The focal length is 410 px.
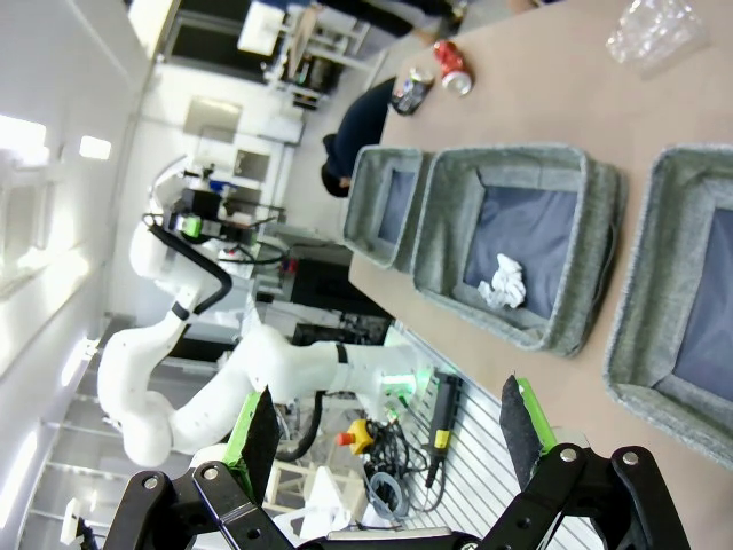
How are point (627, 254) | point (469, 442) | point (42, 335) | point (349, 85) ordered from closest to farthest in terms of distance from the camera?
point (627, 254) → point (469, 442) → point (42, 335) → point (349, 85)

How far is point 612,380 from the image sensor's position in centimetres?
30.9

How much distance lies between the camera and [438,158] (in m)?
0.598

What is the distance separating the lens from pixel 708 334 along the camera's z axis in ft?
0.919

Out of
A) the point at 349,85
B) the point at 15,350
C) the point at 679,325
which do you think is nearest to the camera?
the point at 679,325

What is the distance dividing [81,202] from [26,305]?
149.6 cm

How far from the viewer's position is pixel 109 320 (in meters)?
5.301

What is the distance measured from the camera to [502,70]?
613mm

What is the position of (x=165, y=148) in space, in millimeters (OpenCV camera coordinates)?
(-2643, -1825, 4983)

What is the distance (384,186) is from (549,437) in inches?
35.01

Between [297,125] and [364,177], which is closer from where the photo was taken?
[364,177]

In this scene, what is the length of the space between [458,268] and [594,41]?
0.398 m

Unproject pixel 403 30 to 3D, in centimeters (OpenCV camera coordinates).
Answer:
(31.1, -196.3, 281.8)

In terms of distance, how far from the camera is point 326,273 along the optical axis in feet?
7.008

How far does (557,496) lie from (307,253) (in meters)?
2.105

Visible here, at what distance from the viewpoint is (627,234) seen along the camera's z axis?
0.387 metres

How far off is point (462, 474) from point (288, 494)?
6.696ft

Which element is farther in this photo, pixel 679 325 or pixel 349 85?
pixel 349 85

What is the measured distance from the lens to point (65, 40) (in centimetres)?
226.2

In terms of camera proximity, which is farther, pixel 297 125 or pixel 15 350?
pixel 297 125

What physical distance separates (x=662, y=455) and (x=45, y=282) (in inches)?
162.46

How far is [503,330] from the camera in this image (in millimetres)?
460

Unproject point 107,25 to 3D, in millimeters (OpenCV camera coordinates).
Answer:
(-2496, -2524, 2958)
